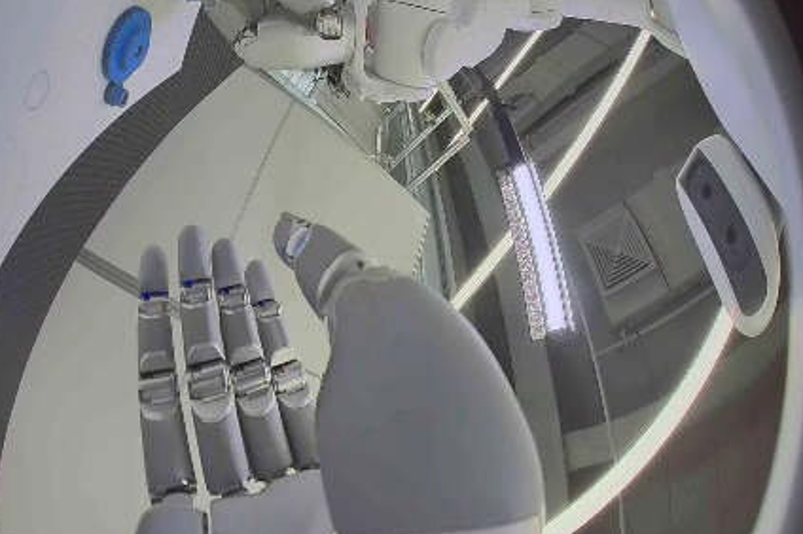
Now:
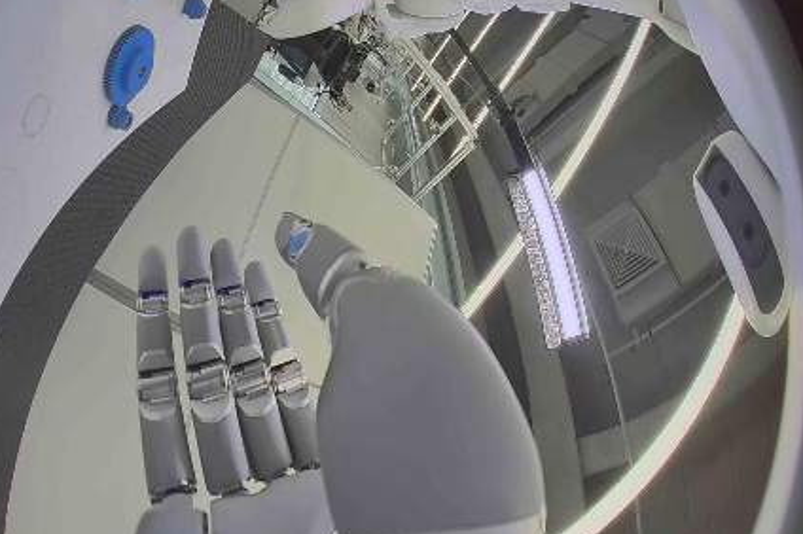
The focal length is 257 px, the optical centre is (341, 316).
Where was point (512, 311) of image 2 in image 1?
[501, 305]
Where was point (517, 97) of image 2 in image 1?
[515, 94]
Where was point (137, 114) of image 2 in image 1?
[132, 92]
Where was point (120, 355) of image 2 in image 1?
[111, 334]
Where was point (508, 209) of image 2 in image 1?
[499, 202]
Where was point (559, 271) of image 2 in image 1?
[546, 265]
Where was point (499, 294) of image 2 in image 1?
[489, 287]
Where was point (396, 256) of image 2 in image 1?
[387, 244]
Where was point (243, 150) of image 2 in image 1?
[237, 132]
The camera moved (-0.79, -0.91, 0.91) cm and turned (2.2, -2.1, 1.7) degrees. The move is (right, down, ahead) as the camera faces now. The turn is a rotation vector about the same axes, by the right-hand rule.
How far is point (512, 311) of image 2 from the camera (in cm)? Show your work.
Same point in image 1: (501, 305)
Lens distortion: too large to triangulate
Depth ≈ 224.8 cm
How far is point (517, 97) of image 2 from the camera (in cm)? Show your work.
Same point in image 1: (515, 94)
Lens distortion: too large to triangulate
Depth ≈ 242.1 cm
